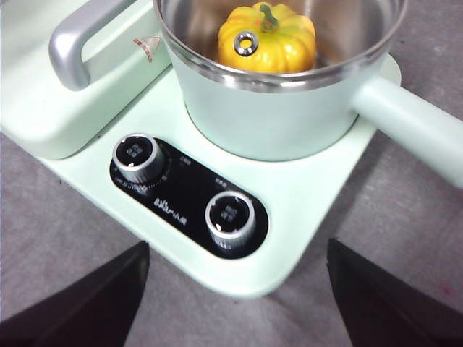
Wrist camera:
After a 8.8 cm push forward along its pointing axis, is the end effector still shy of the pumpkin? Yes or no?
Yes.
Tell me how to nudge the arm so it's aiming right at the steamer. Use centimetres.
1.9 to the right; 2.9 up
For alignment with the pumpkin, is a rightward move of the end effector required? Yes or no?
Yes.
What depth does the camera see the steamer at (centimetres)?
20.6
